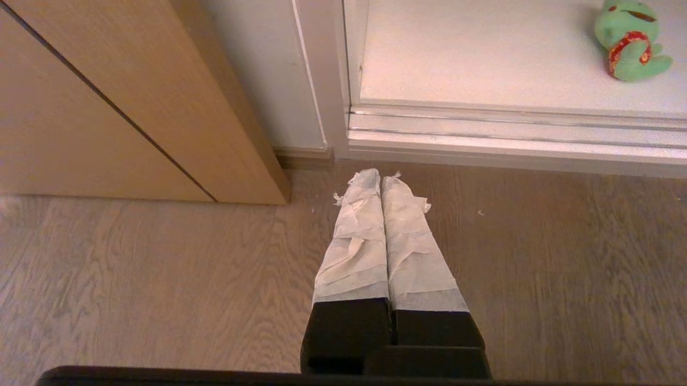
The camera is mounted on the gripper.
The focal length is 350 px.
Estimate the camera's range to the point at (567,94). Roughly 72.5 centimeters.
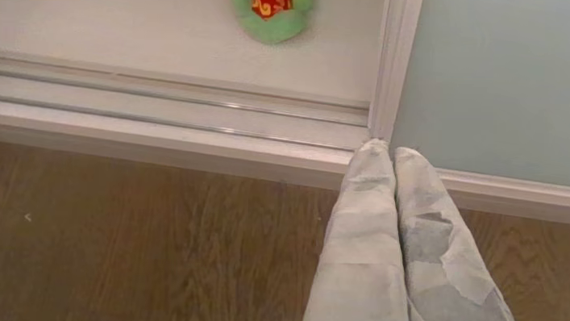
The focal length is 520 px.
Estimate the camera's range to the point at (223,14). Roughly 79.6 centimeters.
